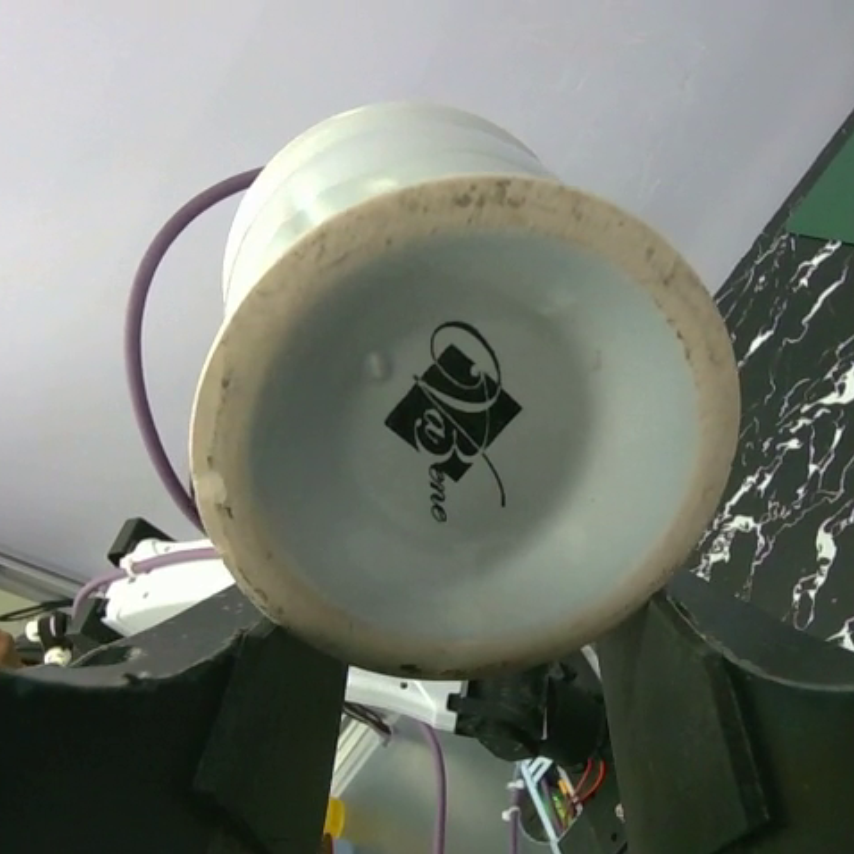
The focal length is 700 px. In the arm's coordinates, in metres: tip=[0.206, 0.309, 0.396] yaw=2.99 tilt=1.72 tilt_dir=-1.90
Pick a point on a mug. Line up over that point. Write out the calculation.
Mug: pixel (467, 406)
Spot straight below the gripper: right of the picture
Gap right in the picture: about 0.039 m (measured in the arm's xy plane; from this camera angle, the point appears left of the landing spot)
Gap up in the picture: about -0.027 m
Picture right, in the arm's axes = (cos(yaw), sin(yaw)) = (cos(2.99), sin(2.99)) = (-0.989, 0.151)
Picture up, in the arm's axes = (-sin(yaw), cos(yaw)) = (-0.151, -0.989)
Move = gap right * picture right + gap up * picture up = 0.039 * (-0.989, 0.151) + (-0.027) * (-0.151, -0.989) = (-0.034, 0.033) m
Goal = tip + move = (0.206, 0.309) + (-0.034, 0.033) = (0.172, 0.342) m
Distance to move = sqrt((-0.034)^2 + 0.033^2) = 0.047 m
Lined up before moving (within 0.02 m)? 0.047 >= 0.02, so no
